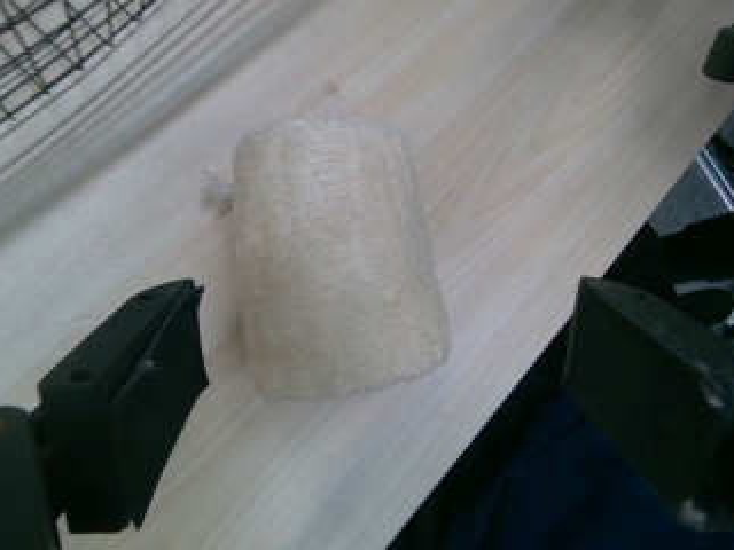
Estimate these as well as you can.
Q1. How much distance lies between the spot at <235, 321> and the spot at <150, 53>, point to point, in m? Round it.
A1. My estimate is 0.10 meters.

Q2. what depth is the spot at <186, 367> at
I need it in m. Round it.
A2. 0.09 meters.

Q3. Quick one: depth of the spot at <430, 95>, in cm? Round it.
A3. Roughly 22 centimeters.

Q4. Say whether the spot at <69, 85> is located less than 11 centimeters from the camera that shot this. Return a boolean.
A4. False

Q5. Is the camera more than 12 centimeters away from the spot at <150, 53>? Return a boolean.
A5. True

